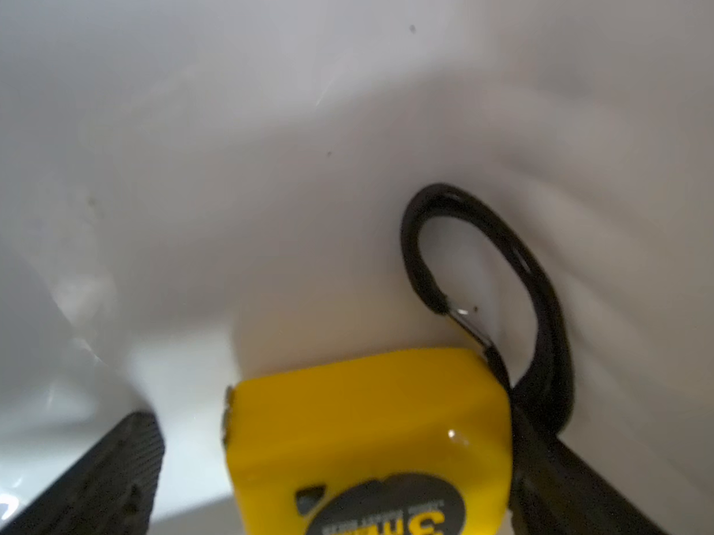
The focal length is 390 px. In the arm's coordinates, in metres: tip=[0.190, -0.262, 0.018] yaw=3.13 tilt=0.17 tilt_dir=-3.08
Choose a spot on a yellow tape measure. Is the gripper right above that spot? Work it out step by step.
Yellow tape measure: at (371, 437)
Spot straight below the gripper: (328, 430)
Gap right in the image ~ 0.006 m
Gap up in the image ~ 0.017 m
Image right, in the arm's axes = (cos(yaw), sin(yaw)) = (cos(3.13), sin(3.13)) = (-1.000, 0.012)
Image up, in the arm's axes = (-sin(yaw), cos(yaw)) = (-0.012, -1.000)
Move = gap right * image right + gap up * image up = 0.006 * (-1.000, 0.012) + 0.017 * (-0.012, -1.000) = (-0.006, -0.017) m
Goal = tip + move = (0.190, -0.262) + (-0.006, -0.017) = (0.184, -0.279) m
Length of the move = sqrt((-0.006)**2 + (-0.017)**2) = 0.018 m
Lined up (within 0.02 m)? 0.018 < 0.02, so yes
